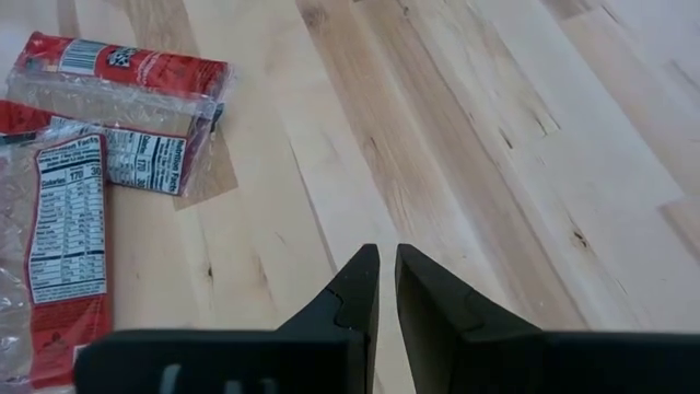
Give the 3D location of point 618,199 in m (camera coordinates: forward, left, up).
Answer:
(0.234, -0.177, 0.000)

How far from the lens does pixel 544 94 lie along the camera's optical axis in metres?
0.265

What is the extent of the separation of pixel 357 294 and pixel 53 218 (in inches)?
9.77

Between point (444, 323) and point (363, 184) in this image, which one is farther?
point (363, 184)

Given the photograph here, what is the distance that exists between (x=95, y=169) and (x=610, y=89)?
0.372 m

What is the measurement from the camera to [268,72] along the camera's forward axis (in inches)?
11.20

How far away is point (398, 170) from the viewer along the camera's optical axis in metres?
0.244

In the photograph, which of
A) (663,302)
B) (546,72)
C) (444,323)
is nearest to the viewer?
(444,323)

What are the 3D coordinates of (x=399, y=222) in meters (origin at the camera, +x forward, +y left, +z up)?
(0.232, -0.030, -0.015)

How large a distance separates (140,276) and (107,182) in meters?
0.079

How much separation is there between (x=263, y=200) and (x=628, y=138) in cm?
25.8

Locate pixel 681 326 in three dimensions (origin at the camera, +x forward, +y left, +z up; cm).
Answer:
(20.5, -19.1, -7.4)

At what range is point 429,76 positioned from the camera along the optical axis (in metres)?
0.269

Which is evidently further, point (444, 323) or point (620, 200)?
point (620, 200)

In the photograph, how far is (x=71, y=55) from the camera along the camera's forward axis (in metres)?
0.271

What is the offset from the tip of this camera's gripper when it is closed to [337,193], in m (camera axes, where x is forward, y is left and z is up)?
(0.128, 0.021, 0.023)

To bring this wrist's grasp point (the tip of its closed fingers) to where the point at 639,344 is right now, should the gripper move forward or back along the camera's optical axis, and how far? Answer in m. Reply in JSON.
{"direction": "back", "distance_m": 0.075}

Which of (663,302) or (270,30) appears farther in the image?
(270,30)

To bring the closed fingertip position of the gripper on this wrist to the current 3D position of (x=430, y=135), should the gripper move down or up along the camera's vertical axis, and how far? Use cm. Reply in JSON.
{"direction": "up", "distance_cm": 6.4}

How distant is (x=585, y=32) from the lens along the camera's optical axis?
28.0 cm

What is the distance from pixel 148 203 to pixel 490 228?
23.4 centimetres

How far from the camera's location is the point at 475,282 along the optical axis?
0.217m

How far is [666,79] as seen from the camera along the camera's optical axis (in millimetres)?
260

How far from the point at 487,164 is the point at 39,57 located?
350 mm

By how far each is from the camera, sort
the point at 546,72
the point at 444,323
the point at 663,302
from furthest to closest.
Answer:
the point at 546,72
the point at 663,302
the point at 444,323

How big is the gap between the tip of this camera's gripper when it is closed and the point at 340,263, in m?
0.116

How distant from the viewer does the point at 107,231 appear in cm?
24.3
